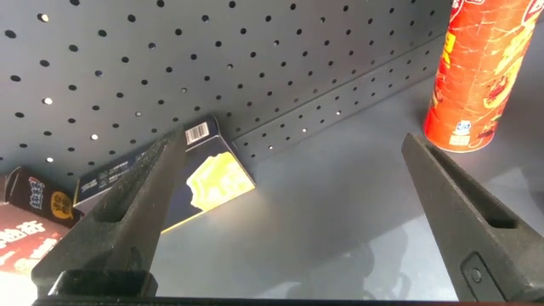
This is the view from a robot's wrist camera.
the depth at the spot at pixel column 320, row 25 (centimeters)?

around 26.5 centimeters

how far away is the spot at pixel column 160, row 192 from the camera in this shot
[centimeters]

around 10.0 centimeters

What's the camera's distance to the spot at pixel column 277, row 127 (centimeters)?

around 33.6 centimeters

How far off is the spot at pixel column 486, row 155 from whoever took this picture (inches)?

around 11.4 inches

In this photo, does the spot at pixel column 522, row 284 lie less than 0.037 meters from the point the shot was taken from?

nope

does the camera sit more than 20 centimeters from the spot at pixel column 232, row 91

yep

